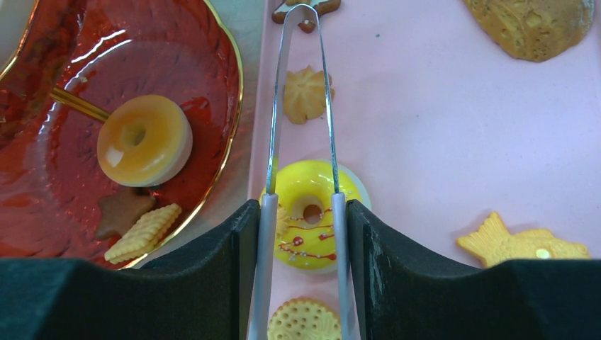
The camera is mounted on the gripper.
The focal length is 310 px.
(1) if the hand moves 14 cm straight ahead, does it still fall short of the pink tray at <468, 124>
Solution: no
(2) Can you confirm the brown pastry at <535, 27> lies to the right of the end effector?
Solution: yes
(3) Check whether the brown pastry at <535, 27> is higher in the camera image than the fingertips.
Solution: yes
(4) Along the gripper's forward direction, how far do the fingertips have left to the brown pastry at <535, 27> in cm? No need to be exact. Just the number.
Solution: 10
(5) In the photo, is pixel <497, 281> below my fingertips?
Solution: yes
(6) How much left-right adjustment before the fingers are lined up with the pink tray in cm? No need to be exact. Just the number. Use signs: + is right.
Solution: 10
